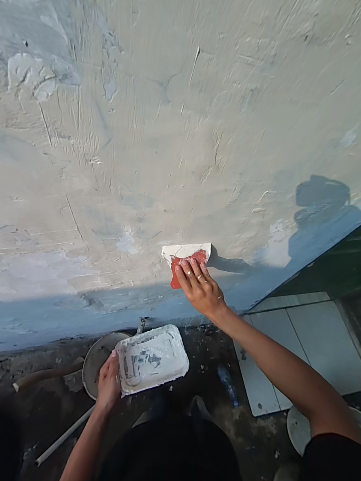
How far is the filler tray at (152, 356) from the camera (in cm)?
49.2
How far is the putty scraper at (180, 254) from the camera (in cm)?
46.8
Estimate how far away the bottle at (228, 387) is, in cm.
128.1
